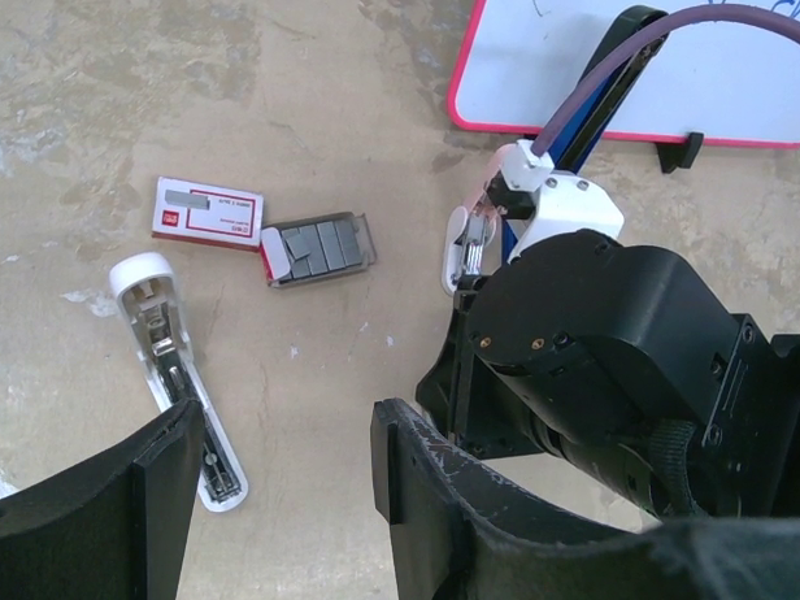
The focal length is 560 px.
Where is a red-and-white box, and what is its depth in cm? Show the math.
Location: (211, 214)
Edge pixels: (155, 206), (261, 222)
Span in the image = √((261 - 155)² + (222 - 206)²) = 107 px
Physical span ≈ 6.7 cm
Depth = focal length × physical span / span in the image = 560 × 6.7 / 107 = 35.1 cm
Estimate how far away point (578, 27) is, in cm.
38.3
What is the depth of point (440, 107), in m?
0.446
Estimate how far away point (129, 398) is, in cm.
34.2
